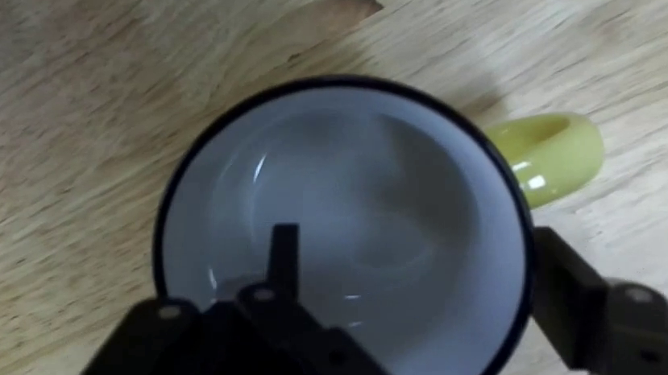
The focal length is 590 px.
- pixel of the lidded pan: Not in frame.
